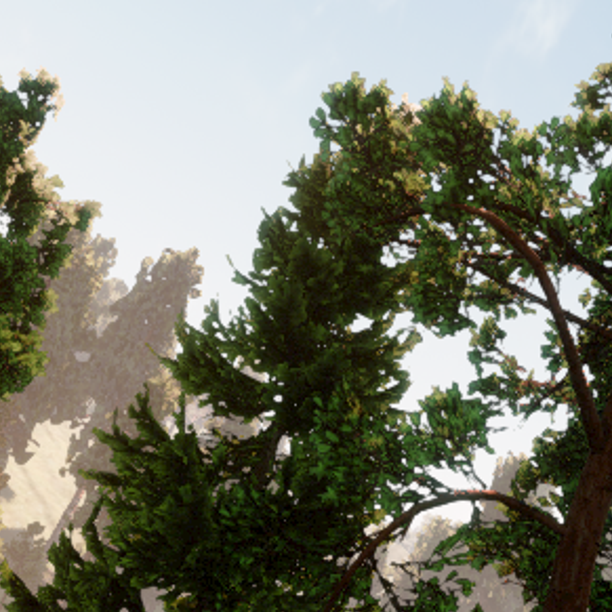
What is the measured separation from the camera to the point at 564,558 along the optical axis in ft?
39.4

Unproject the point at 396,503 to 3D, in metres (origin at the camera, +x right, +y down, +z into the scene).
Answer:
(1.98, 4.32, 13.98)

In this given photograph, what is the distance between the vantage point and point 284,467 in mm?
16825

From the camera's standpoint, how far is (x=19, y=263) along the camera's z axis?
1433 centimetres

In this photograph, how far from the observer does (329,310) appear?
1951cm

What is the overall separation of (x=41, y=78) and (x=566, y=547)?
1407cm

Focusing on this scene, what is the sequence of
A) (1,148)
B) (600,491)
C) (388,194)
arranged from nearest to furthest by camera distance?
(600,491) → (1,148) → (388,194)

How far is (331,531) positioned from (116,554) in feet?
17.6

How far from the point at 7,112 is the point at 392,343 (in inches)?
482

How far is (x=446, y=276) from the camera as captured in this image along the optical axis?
16.5 metres

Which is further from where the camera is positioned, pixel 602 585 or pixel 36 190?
pixel 602 585

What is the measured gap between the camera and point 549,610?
11.6 m

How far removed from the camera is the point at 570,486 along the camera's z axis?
19.2 m

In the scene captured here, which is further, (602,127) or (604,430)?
(602,127)

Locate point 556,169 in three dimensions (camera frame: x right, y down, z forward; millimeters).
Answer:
(6690, -3484, 18204)

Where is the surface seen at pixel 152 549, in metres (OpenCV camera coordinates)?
(-3.62, 5.87, 15.52)

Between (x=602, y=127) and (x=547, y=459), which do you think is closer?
(x=602, y=127)

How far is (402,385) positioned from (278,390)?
14.5 feet

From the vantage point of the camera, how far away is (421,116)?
48.6 feet

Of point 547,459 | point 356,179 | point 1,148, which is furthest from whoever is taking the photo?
point 547,459

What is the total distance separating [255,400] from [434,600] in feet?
25.7

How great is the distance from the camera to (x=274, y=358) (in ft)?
64.3

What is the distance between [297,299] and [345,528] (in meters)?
6.53
